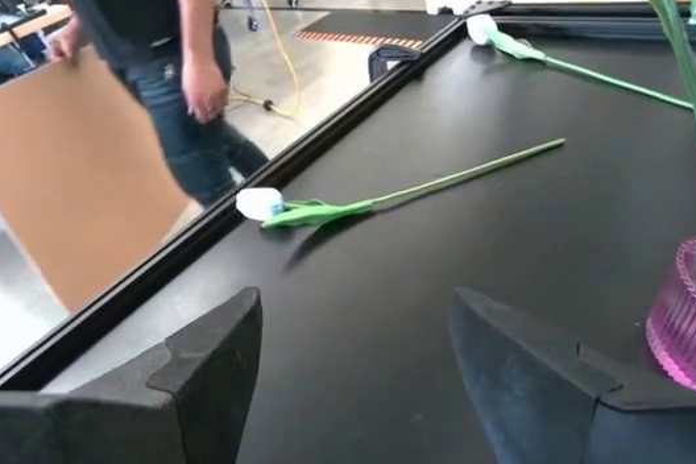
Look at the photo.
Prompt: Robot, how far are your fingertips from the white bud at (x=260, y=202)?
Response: 0.328 m

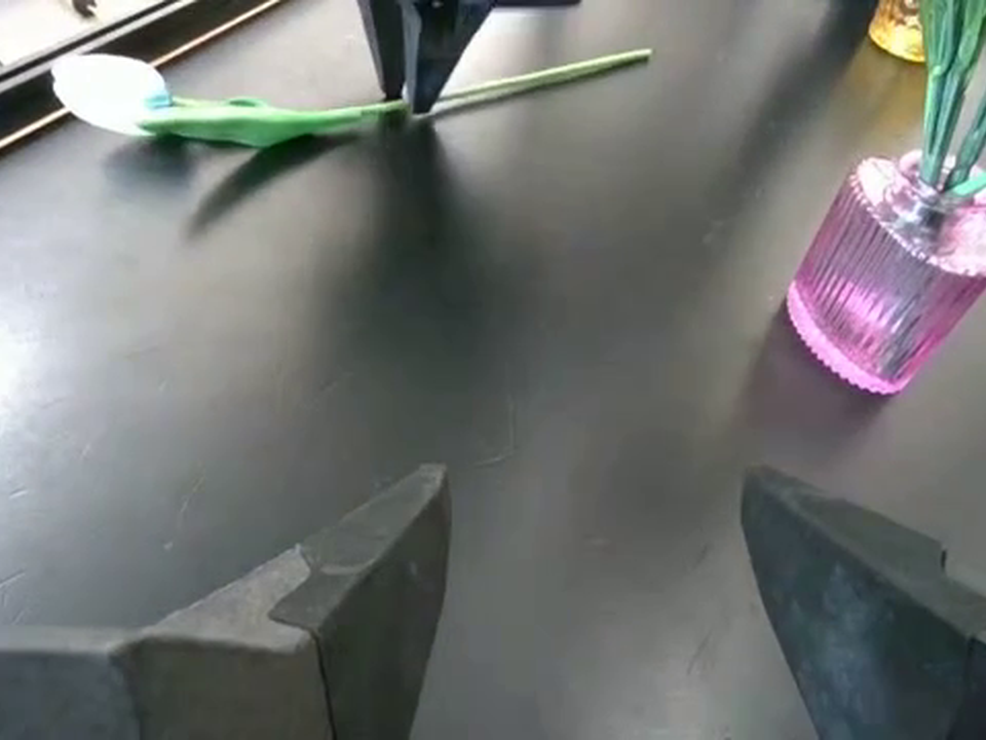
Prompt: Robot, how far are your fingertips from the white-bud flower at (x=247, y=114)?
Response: 0.305 m

